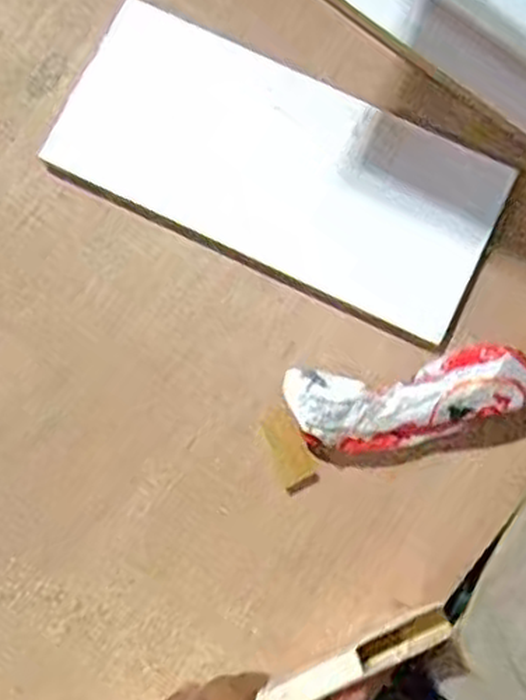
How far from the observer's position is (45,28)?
712 millimetres

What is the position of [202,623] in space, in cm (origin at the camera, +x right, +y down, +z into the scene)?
(-4.6, 20.8, 63.6)

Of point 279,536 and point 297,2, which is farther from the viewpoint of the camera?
point 297,2

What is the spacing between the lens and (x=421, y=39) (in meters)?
0.664

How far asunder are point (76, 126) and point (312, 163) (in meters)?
0.202

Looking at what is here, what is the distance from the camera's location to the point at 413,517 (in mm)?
641

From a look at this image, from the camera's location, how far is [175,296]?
2.243 feet

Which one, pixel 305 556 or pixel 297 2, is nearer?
pixel 305 556

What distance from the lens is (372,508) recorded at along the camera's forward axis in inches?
25.35

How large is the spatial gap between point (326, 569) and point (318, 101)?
374 mm

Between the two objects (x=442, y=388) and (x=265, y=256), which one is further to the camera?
(x=265, y=256)

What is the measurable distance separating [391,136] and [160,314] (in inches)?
9.51

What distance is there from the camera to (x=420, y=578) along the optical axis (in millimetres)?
635

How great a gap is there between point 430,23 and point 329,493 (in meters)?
0.388

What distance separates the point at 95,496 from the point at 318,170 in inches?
12.66

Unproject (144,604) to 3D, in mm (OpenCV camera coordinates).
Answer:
(-91, 195, 643)

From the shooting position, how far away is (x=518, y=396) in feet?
1.954

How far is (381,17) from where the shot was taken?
2.222ft

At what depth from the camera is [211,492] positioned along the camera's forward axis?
0.655 meters

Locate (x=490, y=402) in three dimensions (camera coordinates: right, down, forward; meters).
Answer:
(0.165, 0.038, 0.589)

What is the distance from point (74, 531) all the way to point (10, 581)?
0.200 feet
